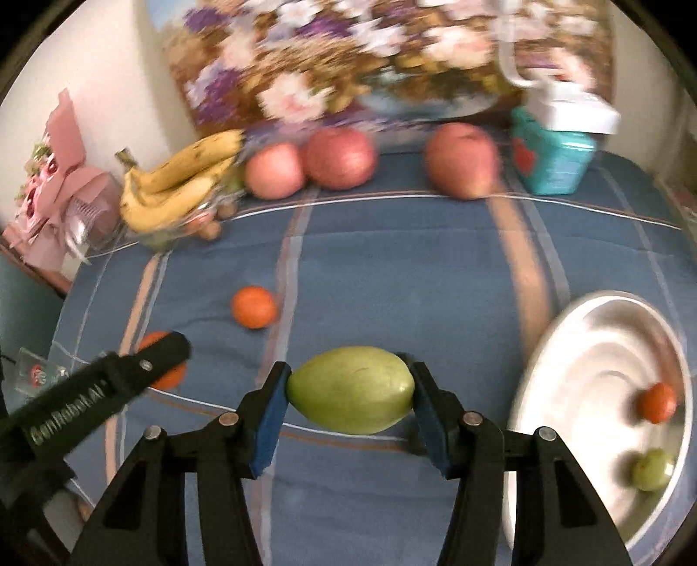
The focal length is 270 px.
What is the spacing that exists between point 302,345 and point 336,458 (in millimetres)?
93

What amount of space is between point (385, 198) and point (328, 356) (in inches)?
8.20

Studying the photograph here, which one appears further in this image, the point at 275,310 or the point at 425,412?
the point at 275,310

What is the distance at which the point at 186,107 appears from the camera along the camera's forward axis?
9.72 inches

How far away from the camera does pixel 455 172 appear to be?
215 mm

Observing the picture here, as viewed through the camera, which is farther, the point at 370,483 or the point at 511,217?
the point at 511,217

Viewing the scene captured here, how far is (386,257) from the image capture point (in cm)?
22.8

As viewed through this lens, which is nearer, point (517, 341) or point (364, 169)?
point (517, 341)

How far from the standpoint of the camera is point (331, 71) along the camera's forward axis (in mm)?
221

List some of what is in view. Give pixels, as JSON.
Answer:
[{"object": "white plate", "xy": [579, 348]}]

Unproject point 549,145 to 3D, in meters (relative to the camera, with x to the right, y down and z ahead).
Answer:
(0.200, -0.152, 0.175)

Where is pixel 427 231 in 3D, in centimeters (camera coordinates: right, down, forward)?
(7.3, -6.1, 23.2)

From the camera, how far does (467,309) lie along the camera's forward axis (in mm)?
191

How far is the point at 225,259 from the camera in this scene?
0.273 metres

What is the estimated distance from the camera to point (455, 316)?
0.192m

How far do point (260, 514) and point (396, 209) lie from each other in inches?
11.90

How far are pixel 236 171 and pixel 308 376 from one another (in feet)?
0.913

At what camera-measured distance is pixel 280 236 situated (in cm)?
26.7
